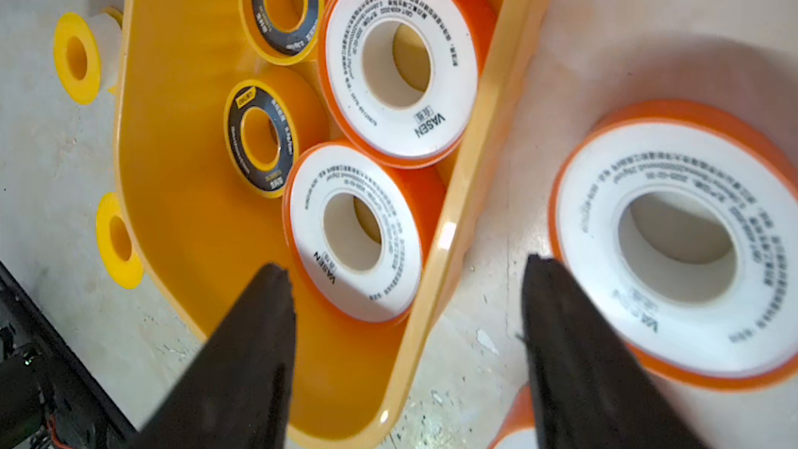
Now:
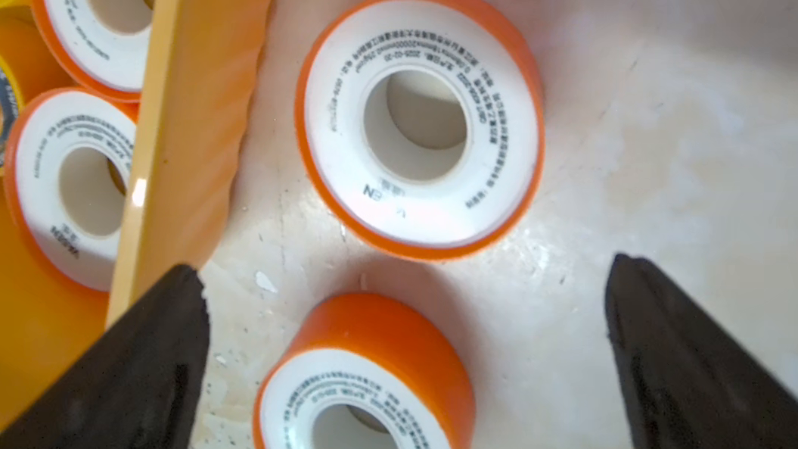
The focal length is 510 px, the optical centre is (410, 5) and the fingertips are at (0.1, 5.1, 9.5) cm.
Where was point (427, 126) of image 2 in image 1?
[669, 232]
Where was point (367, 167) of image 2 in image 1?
[617, 274]
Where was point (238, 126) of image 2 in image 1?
[483, 201]
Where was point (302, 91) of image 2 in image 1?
[556, 191]
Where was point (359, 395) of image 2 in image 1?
out of view
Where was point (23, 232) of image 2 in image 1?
[293, 251]
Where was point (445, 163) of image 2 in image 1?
[705, 290]
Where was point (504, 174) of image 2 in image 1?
[778, 319]
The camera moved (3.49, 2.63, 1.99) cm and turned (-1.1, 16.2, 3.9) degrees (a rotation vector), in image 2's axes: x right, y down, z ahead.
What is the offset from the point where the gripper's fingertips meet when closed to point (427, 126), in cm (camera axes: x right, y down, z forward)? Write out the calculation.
In image 1: (669, 232)
Lens distortion: small
With the camera's turn undone = (669, 232) rotated by (1.1, -16.2, -3.9) degrees = (518, 188)
Disparity in x = 518 − 427 = 91 px
Pixels from centre = 518 − 410 = 108 px
Depth = (focal length × move right − pixels from centre × move ahead) / disparity = (510 × 3.49 − 108 × 1.99) / 91 = (1779.9 − 214.92) / 91 = 1564.98 / 91 = 17.2 cm
Right of the camera ≈ 0.6 cm
Down from the camera ≈ 3.8 cm
Offset = (right, down, depth) − fingertips = (0.6, 3.8, 17.2) − (0.1, 5.1, 9.5) = (0.5, -1.3, 7.7) cm
Between the fingers? no
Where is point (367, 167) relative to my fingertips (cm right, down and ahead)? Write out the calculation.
In image 1: (617, 274)
Lens distortion: small
With the camera's turn undone = (617, 274) rotated by (1.1, -16.2, -3.9) degrees = (477, 234)
Disparity in x = 477 − 367 = 110 px
Pixels from centre = 477 − 410 = 67 px
Depth = (focal length × move right − pixels from centre × move ahead) / disparity = (510 × 3.49 − 67 × 1.99) / 110 = (1779.9 − 133.33) / 110 = 1646.57 / 110 = 15.0 cm
Right of the camera ≈ -1.3 cm
Down from the camera ≈ 4.4 cm
Offset = (right, down, depth) − fingertips = (-1.3, 4.4, 15.0) − (0.1, 5.1, 9.5) = (-1.4, -0.7, 5.5) cm
Between the fingers? no
